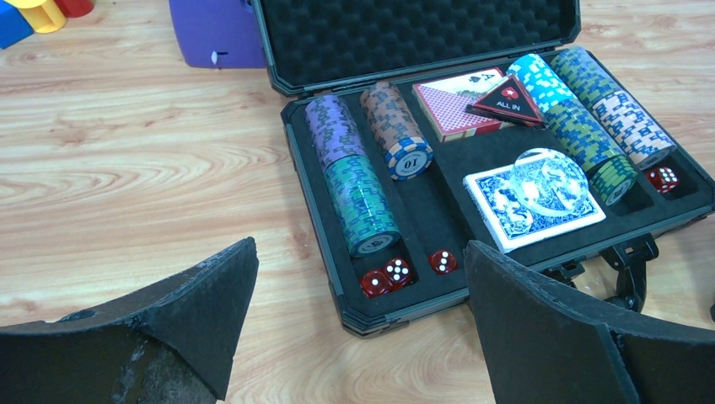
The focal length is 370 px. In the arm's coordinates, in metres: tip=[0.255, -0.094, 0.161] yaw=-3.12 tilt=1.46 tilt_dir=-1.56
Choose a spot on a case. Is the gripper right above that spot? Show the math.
Case: at (341, 44)
Going straight down, the gripper lands at: (355, 317)
Offset right in the image ≈ -0.018 m
Offset up in the image ≈ 0.248 m
Image right, in the arm's axes = (cos(yaw), sin(yaw)) = (cos(-3.12), sin(-3.12)) = (-1.000, -0.022)
Image up, in the arm's axes = (-sin(yaw), cos(yaw)) = (0.022, -1.000)
Move = offset right * image right + offset up * image up = -0.018 * (-1.000, -0.022) + 0.248 * (0.022, -1.000) = (0.023, -0.248) m
New position = tip + move = (0.255, -0.094) + (0.023, -0.248) = (0.278, -0.342) m
Length of the move = sqrt(0.023^2 + (-0.248)^2) = 0.249 m
Lined up (within 0.02 m)? 0.249 >= 0.02, so no
